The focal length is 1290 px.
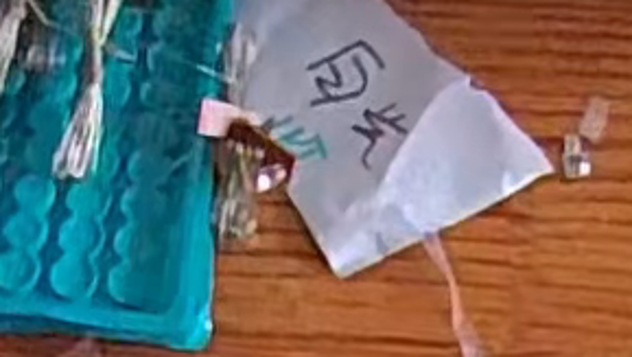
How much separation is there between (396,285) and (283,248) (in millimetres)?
34

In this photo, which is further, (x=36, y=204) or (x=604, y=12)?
(x=604, y=12)

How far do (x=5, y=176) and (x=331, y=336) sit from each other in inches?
3.94

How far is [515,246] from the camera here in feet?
1.23

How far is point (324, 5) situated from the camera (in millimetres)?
396

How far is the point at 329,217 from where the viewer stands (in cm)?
37.1

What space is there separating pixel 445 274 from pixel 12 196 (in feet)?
0.40

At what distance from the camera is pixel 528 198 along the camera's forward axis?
379mm

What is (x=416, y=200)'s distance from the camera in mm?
372

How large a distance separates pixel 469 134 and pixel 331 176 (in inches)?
1.67

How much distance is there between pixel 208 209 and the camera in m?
0.36

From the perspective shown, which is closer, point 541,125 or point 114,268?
point 114,268

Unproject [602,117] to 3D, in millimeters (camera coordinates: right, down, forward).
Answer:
(86, -18, 388)

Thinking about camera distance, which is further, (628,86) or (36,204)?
(628,86)

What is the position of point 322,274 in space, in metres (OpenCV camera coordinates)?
(0.002, 0.027, 0.368)

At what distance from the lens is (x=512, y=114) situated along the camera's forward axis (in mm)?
383

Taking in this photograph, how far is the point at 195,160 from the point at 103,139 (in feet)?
0.09

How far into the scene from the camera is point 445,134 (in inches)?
14.92

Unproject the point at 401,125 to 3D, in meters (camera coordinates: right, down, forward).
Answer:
(0.025, -0.015, 0.380)

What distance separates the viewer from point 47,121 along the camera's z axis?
36.0 cm

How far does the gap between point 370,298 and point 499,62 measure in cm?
8.3
